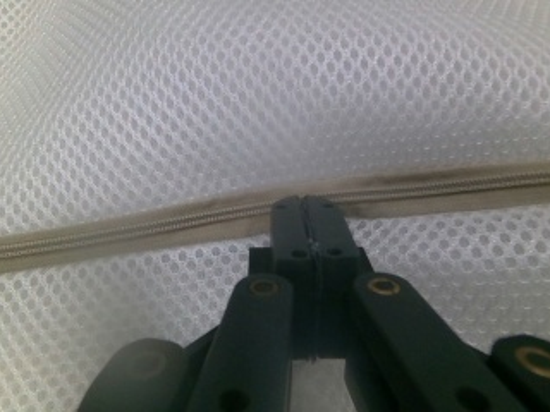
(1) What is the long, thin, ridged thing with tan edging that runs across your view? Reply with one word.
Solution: Zipper
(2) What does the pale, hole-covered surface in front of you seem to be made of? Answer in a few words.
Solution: White mesh fabric
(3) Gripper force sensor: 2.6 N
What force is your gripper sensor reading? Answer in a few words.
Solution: 2.6 N
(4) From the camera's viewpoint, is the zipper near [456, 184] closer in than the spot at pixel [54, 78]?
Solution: yes
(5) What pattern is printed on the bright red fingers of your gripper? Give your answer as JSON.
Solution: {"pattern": null, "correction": "The gripper's fingers are black, not bright red, and no printed pattern is visible on them."}
